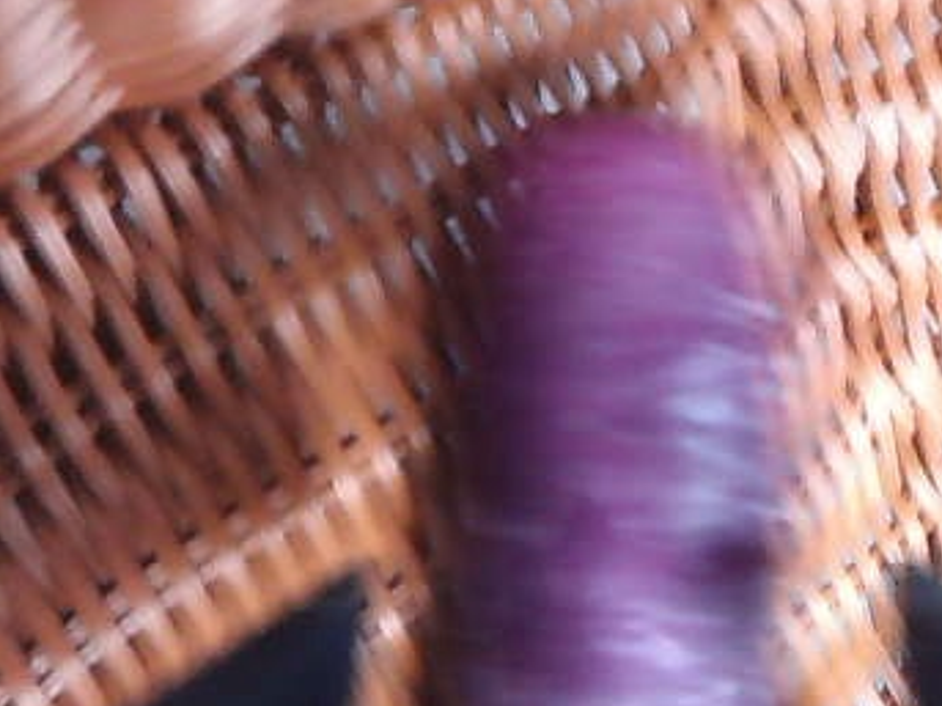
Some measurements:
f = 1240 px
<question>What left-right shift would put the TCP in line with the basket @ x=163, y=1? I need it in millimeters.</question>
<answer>Left 57 mm</answer>
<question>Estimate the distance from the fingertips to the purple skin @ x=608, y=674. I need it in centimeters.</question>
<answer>Approx. 1.0 cm</answer>
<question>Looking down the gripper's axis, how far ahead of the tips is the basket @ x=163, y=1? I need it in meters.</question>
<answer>Approx. 0.042 m</answer>
